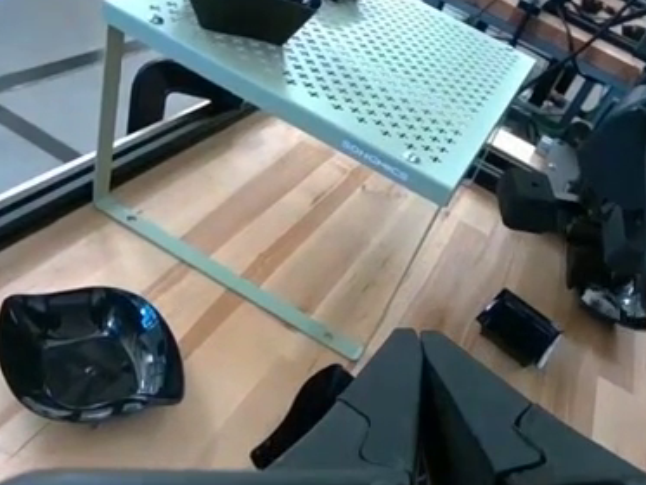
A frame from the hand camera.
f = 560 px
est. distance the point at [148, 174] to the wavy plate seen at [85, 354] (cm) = 20
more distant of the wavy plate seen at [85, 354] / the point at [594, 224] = point at [594, 224]
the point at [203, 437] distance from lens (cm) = 31
